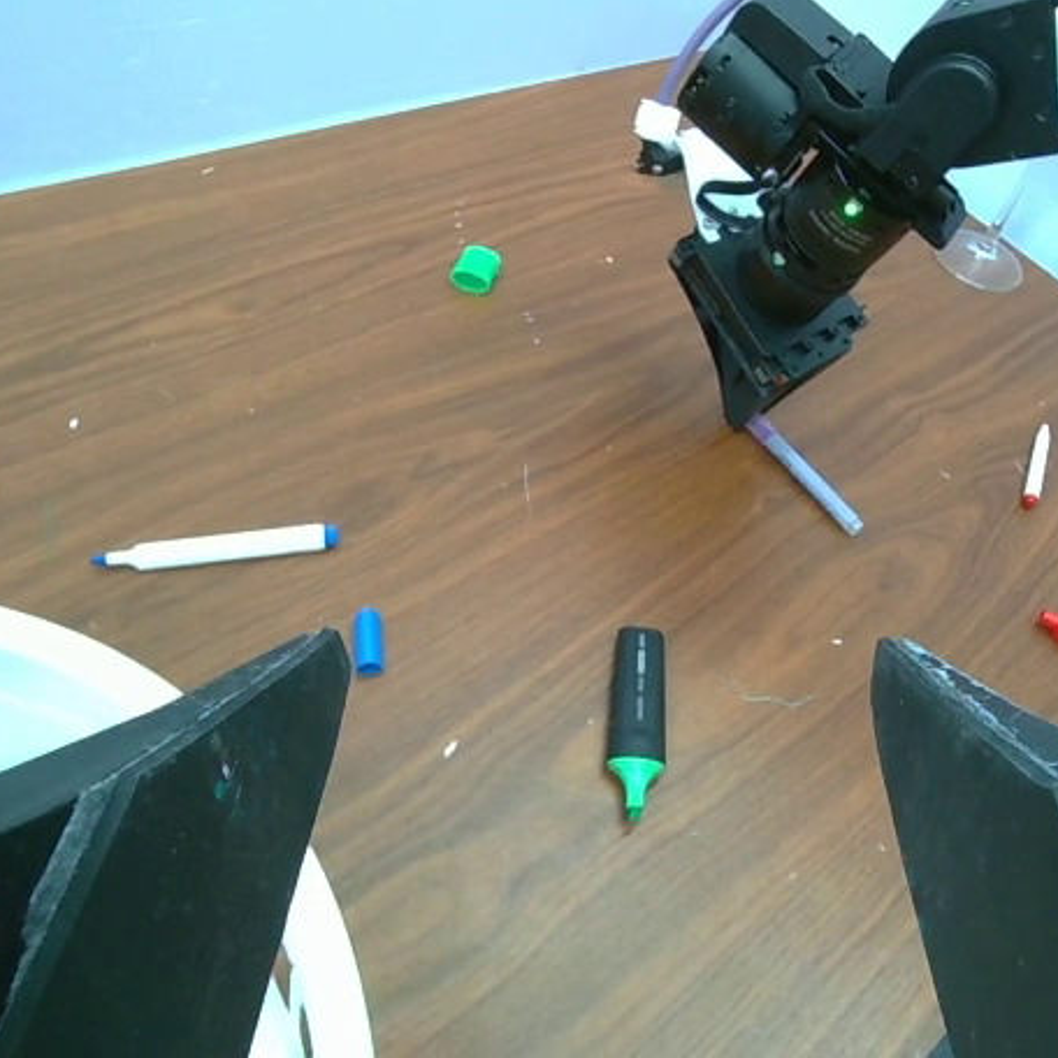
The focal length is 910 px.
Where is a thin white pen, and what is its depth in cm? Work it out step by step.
Pixel: (762, 430)
Edge pixels: (751, 420), (861, 530)
Apparent size = sqrt((861 - 751)**2 + (530 - 420)**2) = 156 px
Actual size ~ 9.7 cm
Distance from the camera = focal length * actual size / apparent size = 910 * 9.7 / 156 = 56.6 cm
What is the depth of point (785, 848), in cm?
41.9
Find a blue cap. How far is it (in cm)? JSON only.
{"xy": [370, 622], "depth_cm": 43.4}
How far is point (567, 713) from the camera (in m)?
0.44
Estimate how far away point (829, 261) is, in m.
0.43
